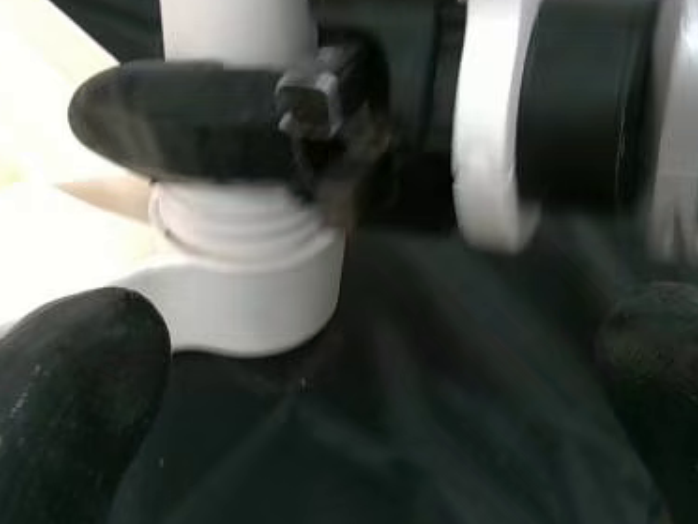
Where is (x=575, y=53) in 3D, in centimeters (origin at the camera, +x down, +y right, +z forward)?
(-3.6, 3.9, 13.5)

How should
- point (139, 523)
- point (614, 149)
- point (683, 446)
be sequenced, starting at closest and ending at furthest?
point (683, 446)
point (614, 149)
point (139, 523)

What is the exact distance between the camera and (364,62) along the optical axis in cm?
15.4

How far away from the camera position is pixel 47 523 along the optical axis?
0.208ft

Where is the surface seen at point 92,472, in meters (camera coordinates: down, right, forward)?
(0.020, -0.025, 0.072)

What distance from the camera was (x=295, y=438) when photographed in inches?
8.69

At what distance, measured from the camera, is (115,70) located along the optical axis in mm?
179

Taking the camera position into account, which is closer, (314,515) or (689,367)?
(689,367)

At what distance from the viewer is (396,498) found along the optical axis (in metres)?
0.208

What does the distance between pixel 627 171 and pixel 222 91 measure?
8.2cm

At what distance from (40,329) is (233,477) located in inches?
5.51

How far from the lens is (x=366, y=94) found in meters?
0.154

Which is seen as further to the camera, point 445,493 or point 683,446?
point 445,493

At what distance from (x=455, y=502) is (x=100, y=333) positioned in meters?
0.148

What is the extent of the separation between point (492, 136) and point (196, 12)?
7.4 centimetres

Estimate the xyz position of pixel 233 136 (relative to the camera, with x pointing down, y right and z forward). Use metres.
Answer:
(-0.026, -0.024, 0.159)

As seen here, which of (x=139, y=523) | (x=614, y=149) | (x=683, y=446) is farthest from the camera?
(x=139, y=523)

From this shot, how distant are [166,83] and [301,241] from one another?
0.189ft

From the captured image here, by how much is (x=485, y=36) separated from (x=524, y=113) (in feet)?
0.050

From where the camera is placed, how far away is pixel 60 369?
0.241ft

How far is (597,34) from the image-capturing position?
13.5 centimetres

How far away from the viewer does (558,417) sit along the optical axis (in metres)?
0.231
